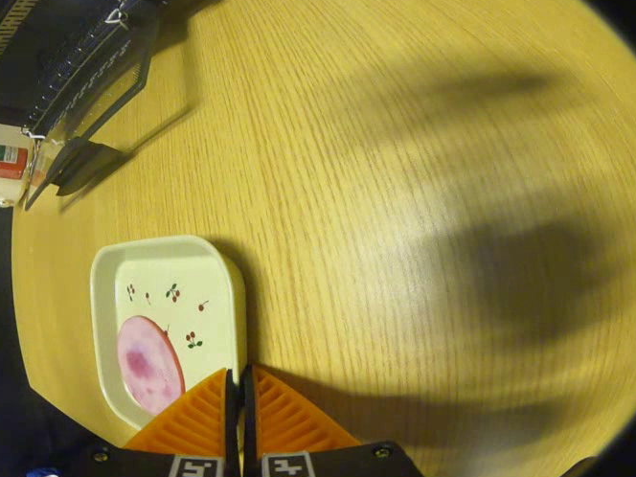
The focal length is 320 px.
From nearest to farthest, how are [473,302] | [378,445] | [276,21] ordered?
[378,445] → [473,302] → [276,21]

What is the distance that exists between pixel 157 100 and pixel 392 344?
0.258 meters

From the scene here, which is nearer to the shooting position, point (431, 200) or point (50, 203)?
point (431, 200)

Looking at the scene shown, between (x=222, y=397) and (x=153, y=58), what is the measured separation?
32.2 centimetres

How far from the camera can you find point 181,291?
165 millimetres

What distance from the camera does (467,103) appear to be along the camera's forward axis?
0.385 ft

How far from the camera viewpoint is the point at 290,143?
15.3cm

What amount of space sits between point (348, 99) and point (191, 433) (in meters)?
0.177

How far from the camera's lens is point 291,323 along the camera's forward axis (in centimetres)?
14.4

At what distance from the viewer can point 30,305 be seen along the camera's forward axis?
328 mm

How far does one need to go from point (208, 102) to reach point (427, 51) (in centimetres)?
14.7

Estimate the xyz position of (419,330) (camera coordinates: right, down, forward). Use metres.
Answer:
(0.045, 0.043, 0.121)

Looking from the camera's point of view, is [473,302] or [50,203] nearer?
[473,302]

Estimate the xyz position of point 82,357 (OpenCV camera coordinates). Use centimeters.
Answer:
(-24.0, 14.8, 23.1)

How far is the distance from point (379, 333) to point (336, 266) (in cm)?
3.9

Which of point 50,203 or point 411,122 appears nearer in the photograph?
point 411,122

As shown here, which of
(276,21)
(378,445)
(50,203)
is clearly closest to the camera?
(378,445)

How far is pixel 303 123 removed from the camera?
0.151 metres

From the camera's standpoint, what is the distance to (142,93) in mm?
219

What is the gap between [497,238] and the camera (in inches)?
4.37

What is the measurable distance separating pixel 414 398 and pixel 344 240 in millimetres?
88

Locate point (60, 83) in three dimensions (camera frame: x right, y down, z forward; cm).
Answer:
(-24.4, -18.9, 19.0)

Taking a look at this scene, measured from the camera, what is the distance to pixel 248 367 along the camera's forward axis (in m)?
0.137
